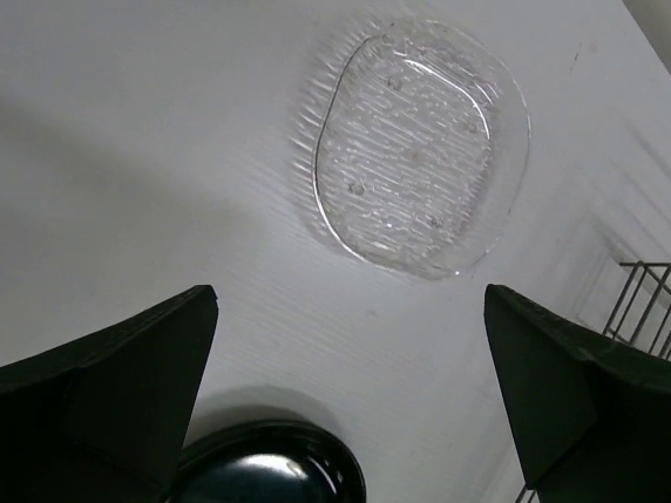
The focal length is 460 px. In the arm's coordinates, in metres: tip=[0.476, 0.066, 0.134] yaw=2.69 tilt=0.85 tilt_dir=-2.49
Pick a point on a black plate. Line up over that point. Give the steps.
Black plate: pixel (271, 469)
Going straight down, the gripper lands at: (259, 246)
Error right in the picture ≈ -0.001 m
Error up in the picture ≈ -0.129 m
Picture right, in the arm's axes = (cos(yaw), sin(yaw)) = (cos(2.69), sin(2.69)) = (-0.900, 0.436)
Picture up, in the arm's axes = (-sin(yaw), cos(yaw)) = (-0.436, -0.900)
Move = error right × picture right + error up × picture up = -0.001 × (-0.900, 0.436) + (-0.129) × (-0.436, -0.900) = (0.057, 0.116) m
Goal = tip + move = (0.476, 0.066) + (0.057, 0.116) = (0.533, 0.182) m
Length of the move = √(0.057² + 0.116²) = 0.129 m
Already lined up (within 0.02 m)? 0.129 ≥ 0.02, so no
